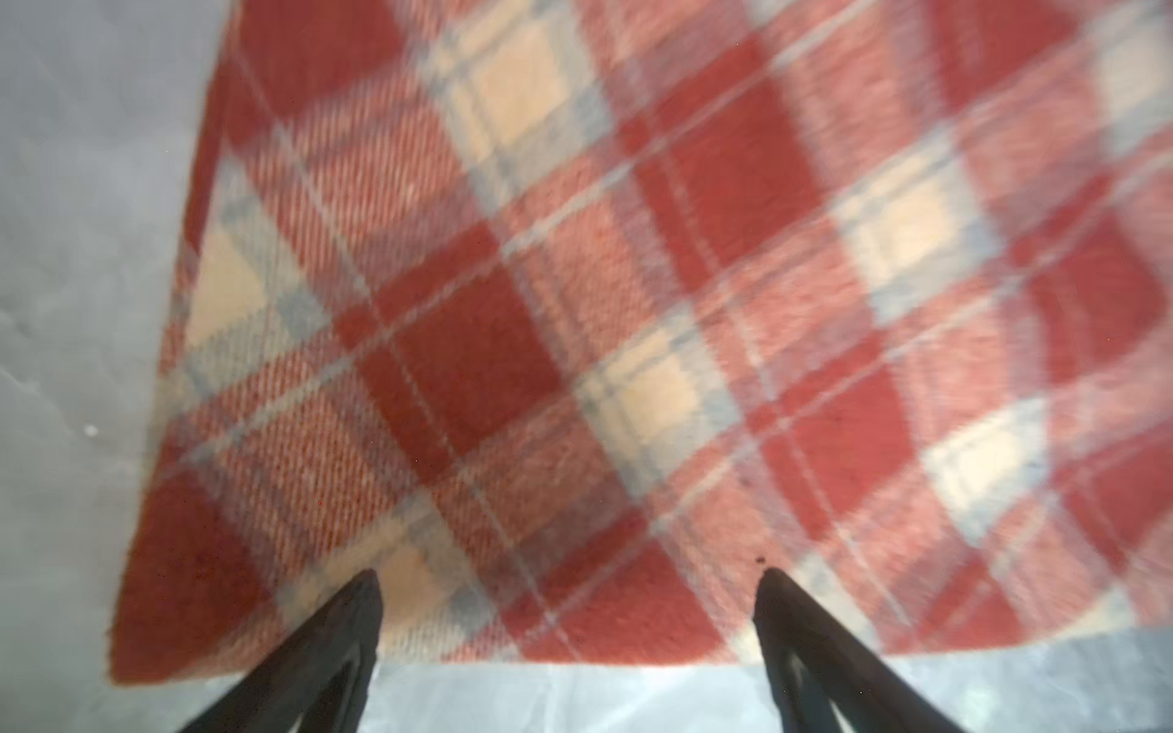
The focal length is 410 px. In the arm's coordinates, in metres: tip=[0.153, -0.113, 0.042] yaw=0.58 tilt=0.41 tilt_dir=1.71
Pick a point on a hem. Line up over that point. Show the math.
Hem: at (444, 649)
Spot straight below the gripper: (548, 522)
Offset right in the image ~ -0.033 m
Offset up in the image ~ -0.038 m
Image right, in the arm's axes = (cos(yaw), sin(yaw)) = (cos(0.58), sin(0.58)) = (0.836, 0.548)
Image up, in the arm's axes = (-sin(yaw), cos(yaw)) = (-0.548, 0.836)
Move = offset right * image right + offset up * image up = -0.033 * (0.836, 0.548) + (-0.038) * (-0.548, 0.836) = (-0.007, -0.050) m
Target = tip + move = (0.153, -0.113) + (-0.007, -0.050) = (0.146, -0.163) m
Distance to move = sqrt((-0.007)**2 + (-0.050)**2) = 0.050 m
Lined up already (within 0.02 m)? 0.050 >= 0.02, so no
